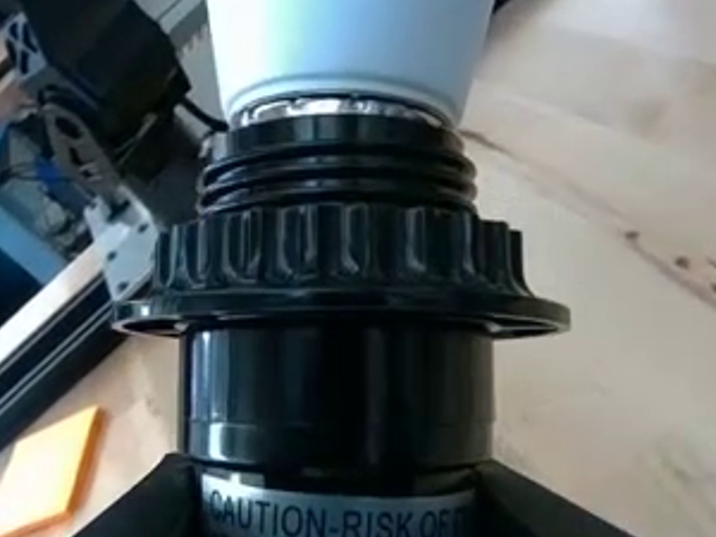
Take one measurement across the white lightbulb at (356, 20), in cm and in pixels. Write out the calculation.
Physical size ~ 3.4 cm
Edges: (211, 20), (488, 20)
Apparent size = 488 - 211 = 277 px
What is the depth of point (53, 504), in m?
0.437
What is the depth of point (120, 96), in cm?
43.1
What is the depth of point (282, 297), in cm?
8.0
